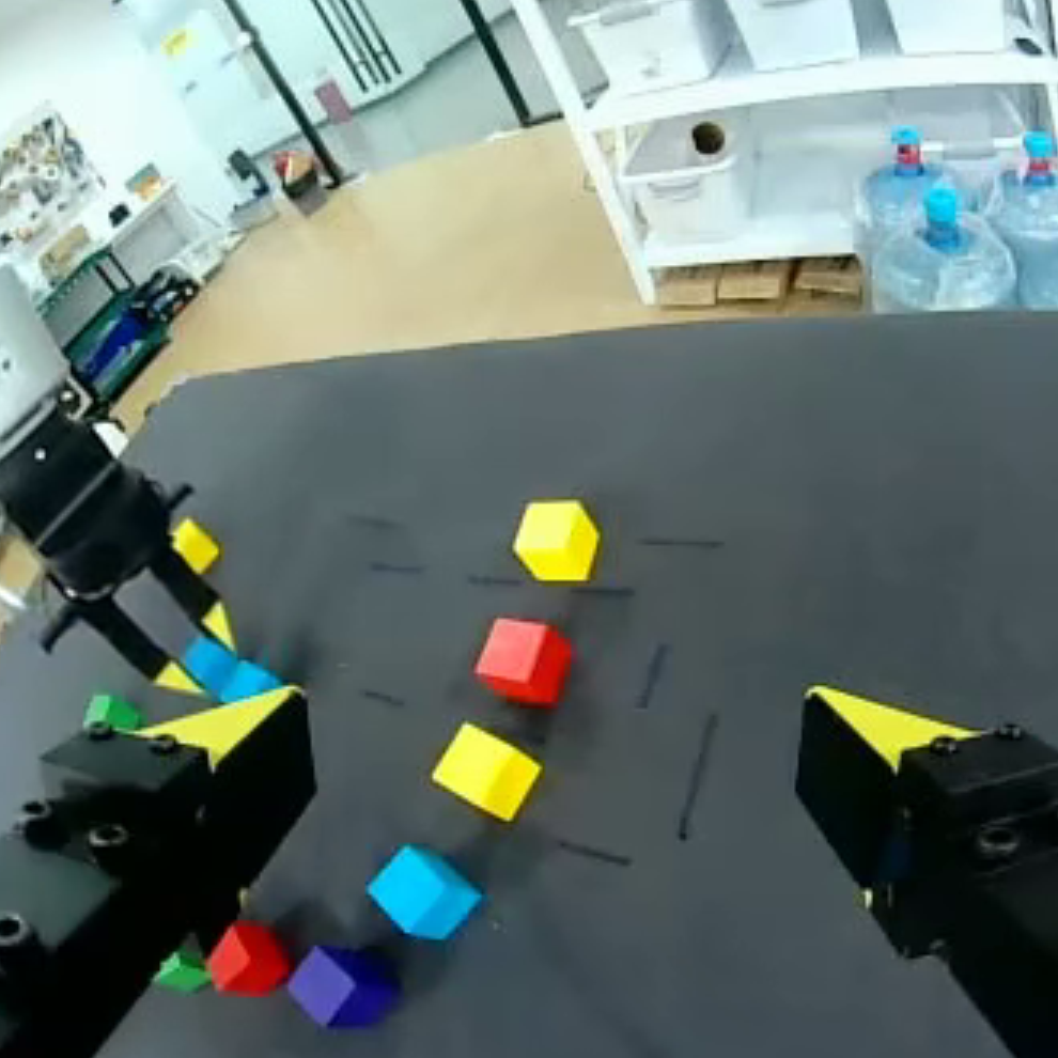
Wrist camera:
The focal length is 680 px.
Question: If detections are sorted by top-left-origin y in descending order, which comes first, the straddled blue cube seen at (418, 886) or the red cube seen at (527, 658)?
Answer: the straddled blue cube

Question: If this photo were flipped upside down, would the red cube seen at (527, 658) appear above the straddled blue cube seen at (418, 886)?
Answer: no

